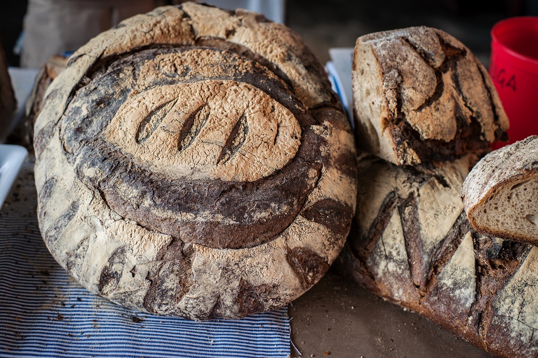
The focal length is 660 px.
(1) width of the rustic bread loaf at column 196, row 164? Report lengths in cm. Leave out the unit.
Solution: 38.0
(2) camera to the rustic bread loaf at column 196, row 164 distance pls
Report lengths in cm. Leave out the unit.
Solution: 74.7
